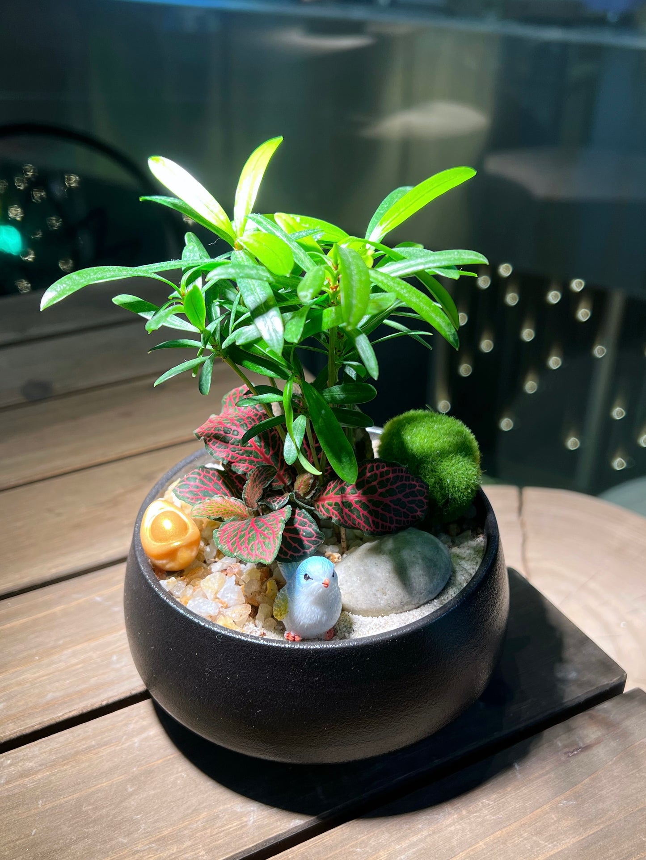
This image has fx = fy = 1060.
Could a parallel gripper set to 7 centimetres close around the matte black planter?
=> No
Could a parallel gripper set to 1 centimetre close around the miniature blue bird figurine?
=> No
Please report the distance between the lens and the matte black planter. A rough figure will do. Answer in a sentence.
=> The camera is 41 centimetres from the matte black planter.
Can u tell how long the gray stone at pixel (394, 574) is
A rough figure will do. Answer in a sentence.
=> It's 5 centimetres long.
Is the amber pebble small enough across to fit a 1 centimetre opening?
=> No
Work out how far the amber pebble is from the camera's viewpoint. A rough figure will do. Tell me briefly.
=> Estimated at 46 centimetres.
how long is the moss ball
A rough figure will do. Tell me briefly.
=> 5 centimetres.
